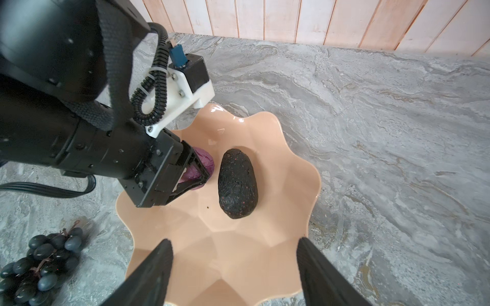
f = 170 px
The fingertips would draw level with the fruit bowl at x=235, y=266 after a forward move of 0.07 m.
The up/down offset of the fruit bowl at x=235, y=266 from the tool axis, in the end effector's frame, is 0.13 m down.
